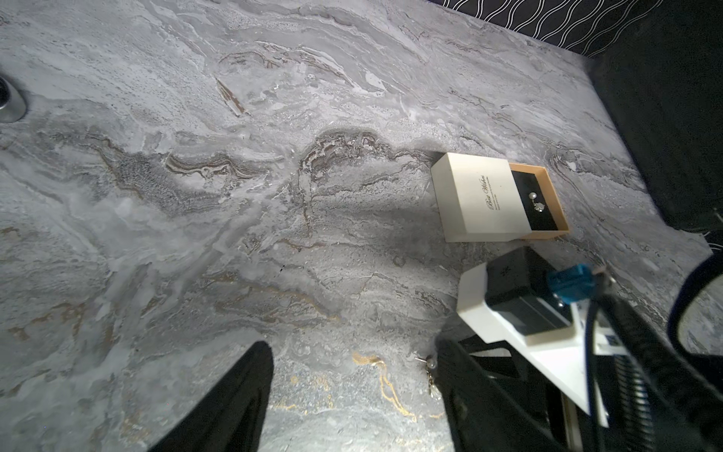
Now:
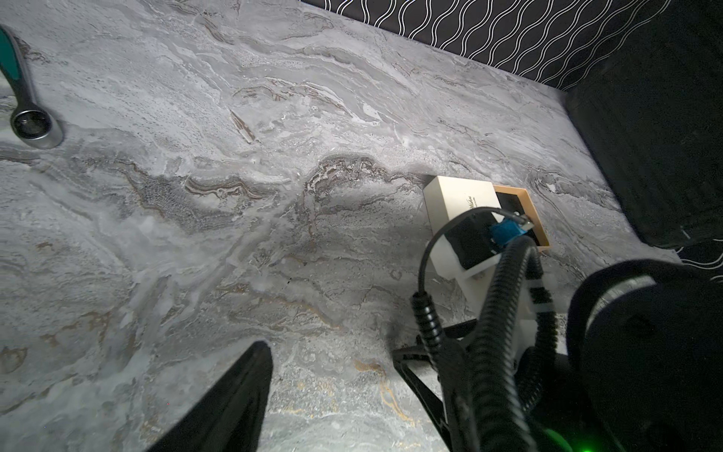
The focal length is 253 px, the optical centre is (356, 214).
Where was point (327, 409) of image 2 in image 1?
[322, 405]
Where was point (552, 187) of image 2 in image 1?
[573, 165]
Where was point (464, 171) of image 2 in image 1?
[476, 148]
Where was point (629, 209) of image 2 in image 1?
[655, 189]
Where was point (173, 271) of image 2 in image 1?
[154, 258]
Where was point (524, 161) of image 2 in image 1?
[543, 137]
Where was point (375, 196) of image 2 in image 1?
[377, 175]
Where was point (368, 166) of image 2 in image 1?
[370, 142]
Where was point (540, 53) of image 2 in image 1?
[565, 14]
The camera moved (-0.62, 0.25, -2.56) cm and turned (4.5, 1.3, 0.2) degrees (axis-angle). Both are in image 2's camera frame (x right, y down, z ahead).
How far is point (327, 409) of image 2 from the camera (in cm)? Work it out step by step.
Same point in image 1: (322, 405)
Lens distortion: small, but non-square pixels can throw off triangulation
Depth by eye ≈ 21.1 cm
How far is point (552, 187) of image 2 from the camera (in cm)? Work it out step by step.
Same point in image 1: (573, 165)
Lens distortion: small
With the camera's turn undone = (573, 165) rotated by (-4.5, -1.3, -0.2) degrees = (561, 185)
Parallax in x = 561 - 552 = 9 px, too small to triangulate
Depth by eye ≈ 46.6 cm
